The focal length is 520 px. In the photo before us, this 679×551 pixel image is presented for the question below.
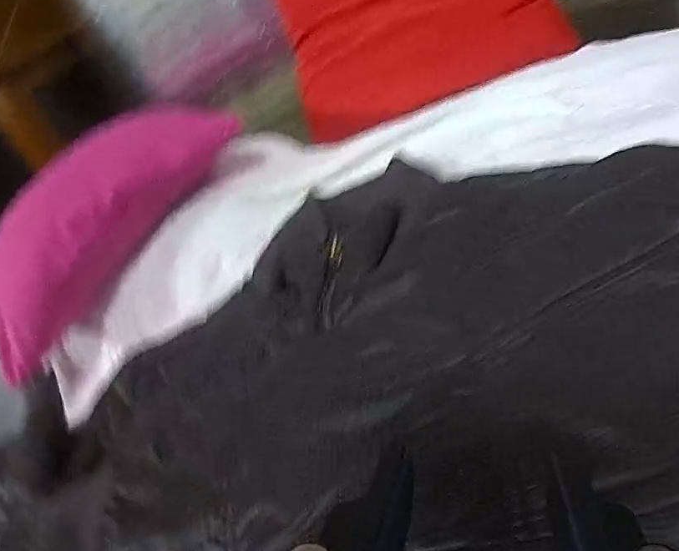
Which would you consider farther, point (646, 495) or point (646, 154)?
point (646, 154)

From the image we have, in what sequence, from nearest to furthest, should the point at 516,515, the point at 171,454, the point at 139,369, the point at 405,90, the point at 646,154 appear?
the point at 516,515
the point at 646,154
the point at 171,454
the point at 139,369
the point at 405,90

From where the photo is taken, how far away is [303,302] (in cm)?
35.3

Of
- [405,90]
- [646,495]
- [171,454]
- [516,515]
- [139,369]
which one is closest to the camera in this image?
[646,495]

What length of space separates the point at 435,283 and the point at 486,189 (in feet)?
0.30

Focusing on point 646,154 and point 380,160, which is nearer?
point 646,154

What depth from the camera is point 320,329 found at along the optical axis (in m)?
0.32

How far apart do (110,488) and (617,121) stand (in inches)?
17.65

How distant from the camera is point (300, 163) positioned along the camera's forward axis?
61.5 centimetres

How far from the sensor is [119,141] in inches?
21.93

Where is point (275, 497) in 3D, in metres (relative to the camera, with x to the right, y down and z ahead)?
(-0.031, 0.092, 0.203)

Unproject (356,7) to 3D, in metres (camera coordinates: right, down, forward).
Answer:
(0.003, -0.400, 0.697)

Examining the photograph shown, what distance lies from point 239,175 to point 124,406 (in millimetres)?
313

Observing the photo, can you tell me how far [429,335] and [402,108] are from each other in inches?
18.51

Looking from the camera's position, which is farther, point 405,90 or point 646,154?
point 405,90

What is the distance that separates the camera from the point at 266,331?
1.157ft

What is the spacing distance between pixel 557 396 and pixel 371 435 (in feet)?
0.25

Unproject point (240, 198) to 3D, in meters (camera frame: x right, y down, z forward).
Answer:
(-0.115, -0.088, 0.576)

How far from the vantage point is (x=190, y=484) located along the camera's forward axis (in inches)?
9.64

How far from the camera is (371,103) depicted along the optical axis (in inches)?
26.07

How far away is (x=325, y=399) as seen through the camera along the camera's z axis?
0.23 meters

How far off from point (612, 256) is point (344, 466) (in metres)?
0.15

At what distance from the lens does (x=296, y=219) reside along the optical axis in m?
0.45
